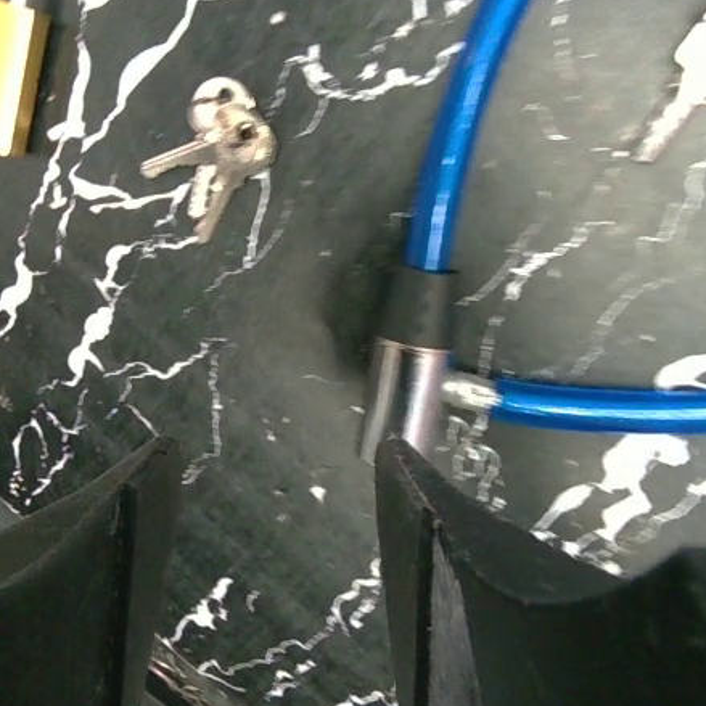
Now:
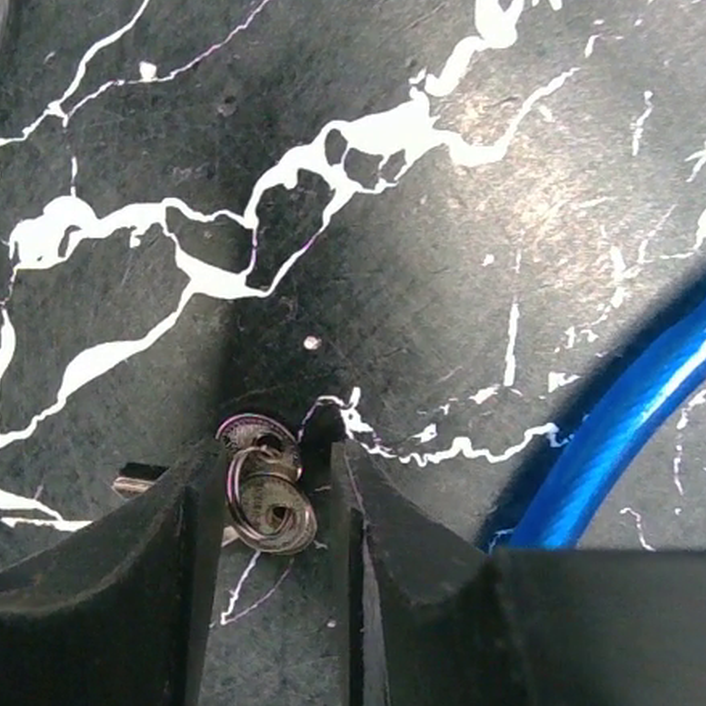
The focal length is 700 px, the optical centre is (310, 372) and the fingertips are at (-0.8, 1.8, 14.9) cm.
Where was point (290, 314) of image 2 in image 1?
out of view
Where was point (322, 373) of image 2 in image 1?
[288, 40]
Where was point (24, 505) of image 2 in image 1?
[104, 193]
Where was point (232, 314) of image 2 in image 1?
[221, 9]
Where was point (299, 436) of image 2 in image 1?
[280, 93]
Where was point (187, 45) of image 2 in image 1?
out of view
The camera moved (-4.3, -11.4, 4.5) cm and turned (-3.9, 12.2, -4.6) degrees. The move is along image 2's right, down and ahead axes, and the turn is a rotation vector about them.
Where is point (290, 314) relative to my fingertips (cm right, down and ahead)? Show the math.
In image 1: out of view, so can't triangulate
Depth by eye ~ 14.4 cm
Right of the camera = (x - centre x) * depth / focal length = (290 - 310) * 14.4 / 700 = -0.4 cm
Down from the camera = (y - centre y) * depth / focal length = (314 - 372) * 14.4 / 700 = -1.2 cm
Offset = (right, down, depth) - fingertips = (-0.4, -1.2, 14.4) - (-0.8, 1.8, 14.9) = (0.4, -3.0, -0.5) cm
Is that point where the fingertips would close? no
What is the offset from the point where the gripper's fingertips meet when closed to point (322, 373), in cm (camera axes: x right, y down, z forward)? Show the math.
In image 1: (288, 40)
Lens distortion: small
Without the rotation = (288, 40) rotated by (3.9, -12.2, 4.6) degrees = (163, -37)
Parallax in y = -37 - 373 = -410 px
Pixels from centre = -37 - 372 = -409 px
Depth = (focal length * move down - pixels from centre * move ahead) / parallax = (700 * (-11.4) - (-409) * 4.5) / (-410) = (-7980 - (-1840.5)) / (-410) = -6139.5 / (-410) = 15.0 cm
Right of the camera = (x - centre x) * depth / focal length = (322 - 310) * 15.0 / 700 = 0.3 cm
Down from the camera = (y - centre y) * depth / focal length = (373 - 372) * 15.0 / 700 = 0.0 cm
Offset = (right, down, depth) - fingertips = (0.3, 0.0, 15.0) - (-0.8, 1.8, 14.9) = (1.1, -1.8, 0.1) cm
Is that point where the fingertips would close? maybe
